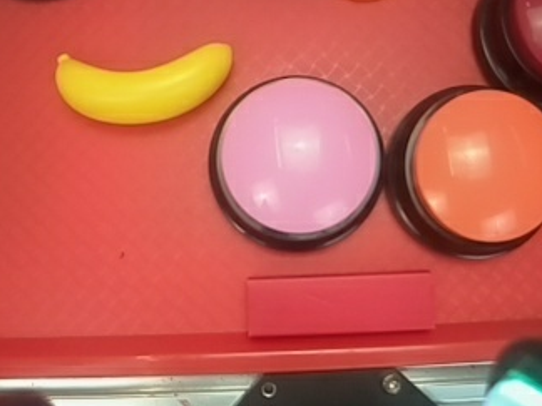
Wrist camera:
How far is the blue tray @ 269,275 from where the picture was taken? I don't see a blue tray.
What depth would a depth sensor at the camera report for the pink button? The range from the camera to the pink button is 25.1 centimeters.
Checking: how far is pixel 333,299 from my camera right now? Pixel 333,299 has a depth from the camera of 26.5 centimeters.
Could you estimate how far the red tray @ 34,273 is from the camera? The z-distance from the camera to the red tray @ 34,273 is 28.0 centimeters.
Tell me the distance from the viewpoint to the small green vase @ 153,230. I don't see any small green vase in this image.
